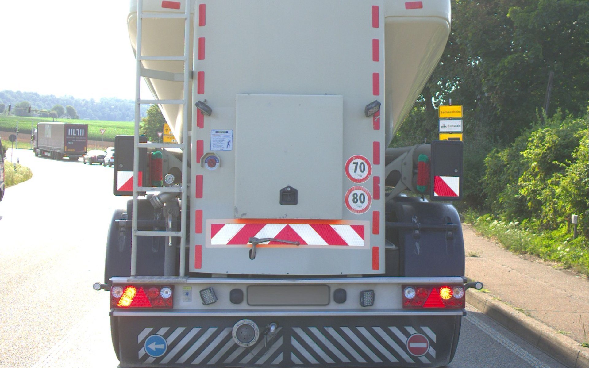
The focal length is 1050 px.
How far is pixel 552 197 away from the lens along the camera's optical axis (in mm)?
19047

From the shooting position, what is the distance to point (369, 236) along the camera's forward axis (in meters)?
7.14

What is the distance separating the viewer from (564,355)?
826cm

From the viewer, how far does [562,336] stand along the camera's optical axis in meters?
8.65

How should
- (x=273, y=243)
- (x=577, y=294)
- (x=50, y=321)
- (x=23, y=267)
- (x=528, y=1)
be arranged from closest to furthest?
(x=273, y=243) < (x=50, y=321) < (x=577, y=294) < (x=23, y=267) < (x=528, y=1)

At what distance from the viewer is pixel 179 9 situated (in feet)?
24.5

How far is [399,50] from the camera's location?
24.7 ft

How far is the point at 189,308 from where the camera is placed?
7.12m

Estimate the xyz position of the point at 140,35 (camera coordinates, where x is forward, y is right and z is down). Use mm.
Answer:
(7719, -1115, -1060)

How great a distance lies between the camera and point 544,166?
19972 millimetres

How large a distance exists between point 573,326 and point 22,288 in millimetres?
6476

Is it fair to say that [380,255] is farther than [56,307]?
No

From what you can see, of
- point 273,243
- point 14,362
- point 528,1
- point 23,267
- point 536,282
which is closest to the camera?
point 273,243

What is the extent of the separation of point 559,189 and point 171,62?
12.5 metres

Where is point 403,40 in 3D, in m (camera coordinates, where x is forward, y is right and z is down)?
(7.59, 0.80, -1.01)

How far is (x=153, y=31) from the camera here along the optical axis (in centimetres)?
760

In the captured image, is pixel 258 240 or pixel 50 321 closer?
pixel 258 240

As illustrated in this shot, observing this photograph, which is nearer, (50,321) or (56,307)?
(50,321)

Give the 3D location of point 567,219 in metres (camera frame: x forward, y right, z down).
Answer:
(18.51, 4.83, 0.68)

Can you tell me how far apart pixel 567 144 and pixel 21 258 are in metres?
9.92

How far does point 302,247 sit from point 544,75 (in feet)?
70.7

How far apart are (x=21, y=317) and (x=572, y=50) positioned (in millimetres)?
21685

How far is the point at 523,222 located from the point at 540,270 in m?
6.12
